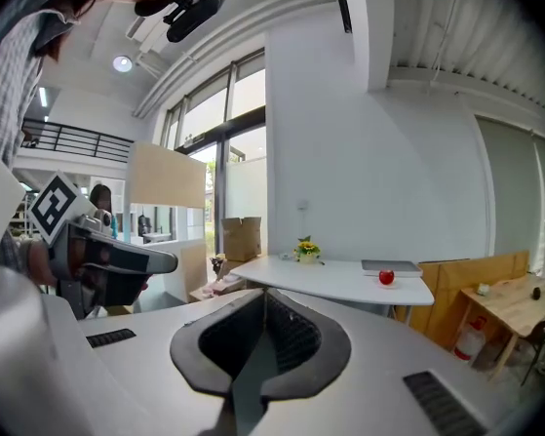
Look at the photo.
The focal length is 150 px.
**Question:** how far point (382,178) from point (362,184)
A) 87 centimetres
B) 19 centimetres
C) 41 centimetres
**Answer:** B) 19 centimetres

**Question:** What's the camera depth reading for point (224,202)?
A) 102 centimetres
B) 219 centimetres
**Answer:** B) 219 centimetres

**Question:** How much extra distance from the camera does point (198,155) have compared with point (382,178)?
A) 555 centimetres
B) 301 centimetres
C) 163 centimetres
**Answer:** C) 163 centimetres

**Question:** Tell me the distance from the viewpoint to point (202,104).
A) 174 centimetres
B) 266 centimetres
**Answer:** B) 266 centimetres

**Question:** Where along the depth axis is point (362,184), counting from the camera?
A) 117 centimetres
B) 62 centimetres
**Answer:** A) 117 centimetres

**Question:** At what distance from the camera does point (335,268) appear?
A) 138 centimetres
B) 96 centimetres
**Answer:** B) 96 centimetres

